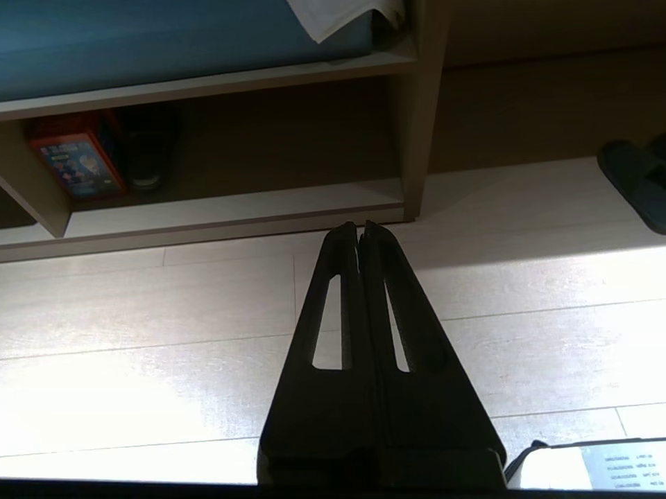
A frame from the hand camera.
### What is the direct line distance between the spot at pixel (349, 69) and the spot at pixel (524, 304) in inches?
22.9 in.

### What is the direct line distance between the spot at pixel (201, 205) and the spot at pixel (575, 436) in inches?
34.4 in.

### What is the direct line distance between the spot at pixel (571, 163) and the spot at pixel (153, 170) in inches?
39.2 in.

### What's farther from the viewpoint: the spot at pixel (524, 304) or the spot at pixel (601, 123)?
The spot at pixel (601, 123).

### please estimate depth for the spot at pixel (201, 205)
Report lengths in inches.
40.7 in.

